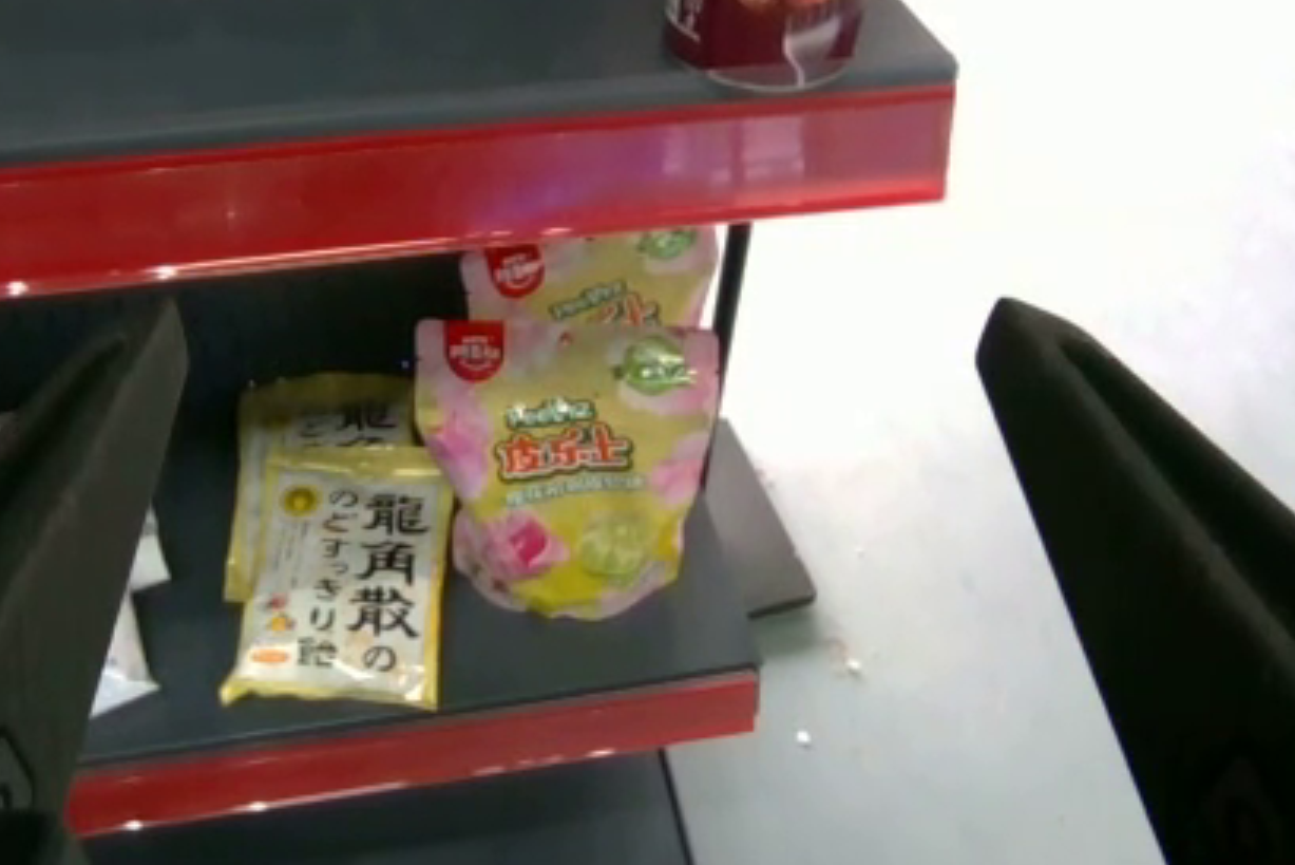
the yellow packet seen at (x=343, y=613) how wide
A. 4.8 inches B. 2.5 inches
A
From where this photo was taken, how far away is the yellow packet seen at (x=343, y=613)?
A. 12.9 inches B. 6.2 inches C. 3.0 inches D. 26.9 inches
D
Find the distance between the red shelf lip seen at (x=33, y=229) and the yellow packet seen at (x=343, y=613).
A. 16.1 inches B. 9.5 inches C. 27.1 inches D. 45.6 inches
A
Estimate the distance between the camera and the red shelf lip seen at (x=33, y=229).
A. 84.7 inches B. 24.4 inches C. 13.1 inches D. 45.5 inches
C
